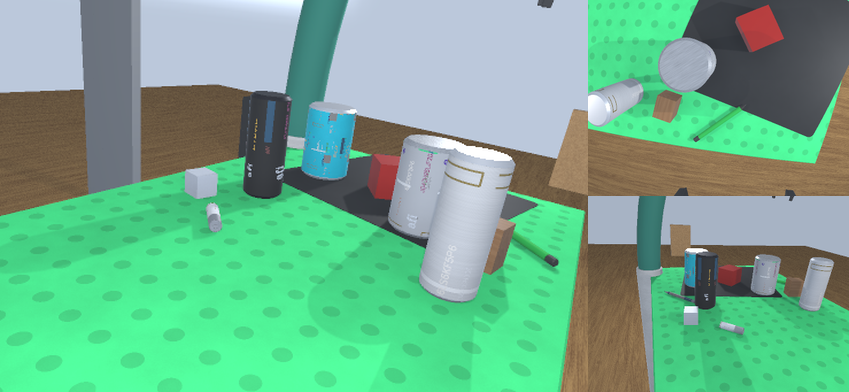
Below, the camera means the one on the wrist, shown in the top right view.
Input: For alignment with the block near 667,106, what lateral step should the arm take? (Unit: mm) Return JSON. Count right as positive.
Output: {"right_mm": -131}
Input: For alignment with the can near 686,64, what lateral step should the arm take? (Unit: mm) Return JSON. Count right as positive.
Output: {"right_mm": -73}
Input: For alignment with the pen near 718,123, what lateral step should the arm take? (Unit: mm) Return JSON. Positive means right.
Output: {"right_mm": -51}
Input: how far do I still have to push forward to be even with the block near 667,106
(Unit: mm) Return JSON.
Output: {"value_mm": 205}
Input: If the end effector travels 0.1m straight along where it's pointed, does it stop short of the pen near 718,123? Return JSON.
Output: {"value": true}
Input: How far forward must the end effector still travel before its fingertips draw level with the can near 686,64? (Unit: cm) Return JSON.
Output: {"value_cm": 15.4}
